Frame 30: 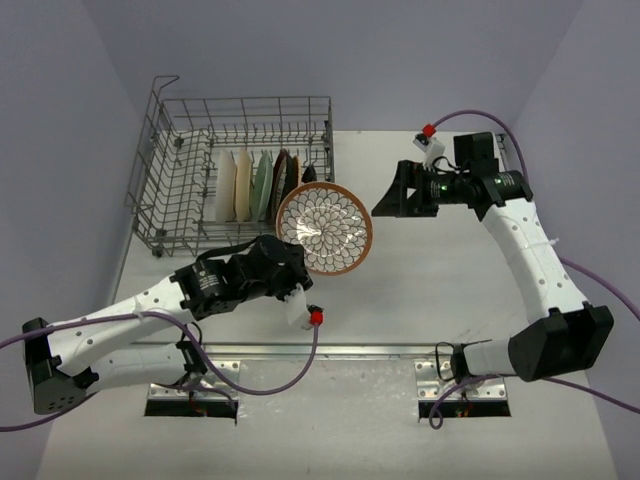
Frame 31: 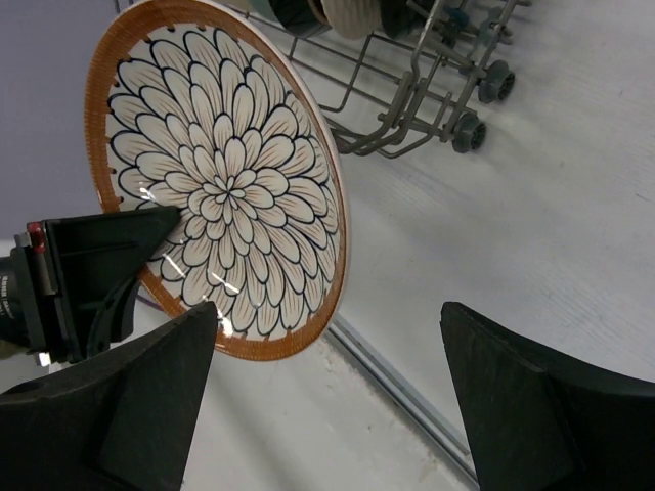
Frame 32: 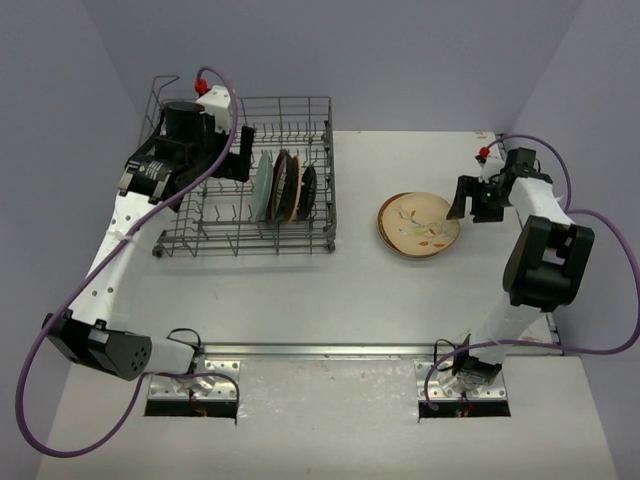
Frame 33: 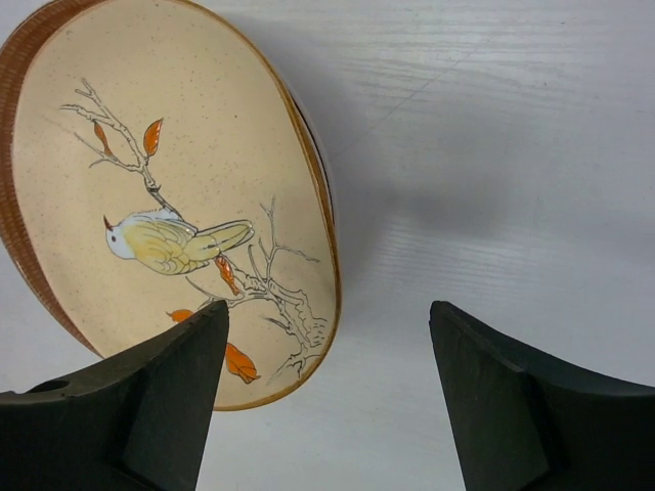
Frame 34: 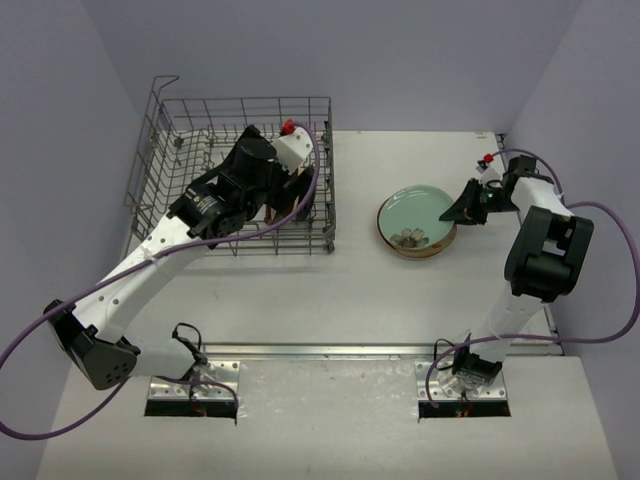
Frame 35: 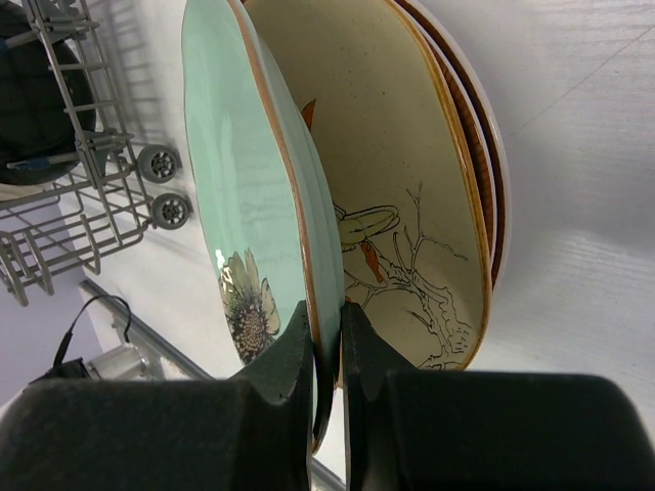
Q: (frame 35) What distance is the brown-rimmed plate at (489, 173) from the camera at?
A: Looks like 0.127 m.
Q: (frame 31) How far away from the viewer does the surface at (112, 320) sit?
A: 0.289 m from the camera.
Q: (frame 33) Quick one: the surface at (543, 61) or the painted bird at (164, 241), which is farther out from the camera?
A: Probably the painted bird at (164, 241).
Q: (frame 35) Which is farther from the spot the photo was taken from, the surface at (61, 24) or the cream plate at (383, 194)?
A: The surface at (61, 24) is the more distant one.
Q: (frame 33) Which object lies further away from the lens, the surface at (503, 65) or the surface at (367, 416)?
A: It would be the surface at (367, 416).
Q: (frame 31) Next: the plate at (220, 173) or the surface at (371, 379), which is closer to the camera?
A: The plate at (220, 173) is closer to the camera.
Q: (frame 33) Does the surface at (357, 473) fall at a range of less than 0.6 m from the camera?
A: Yes
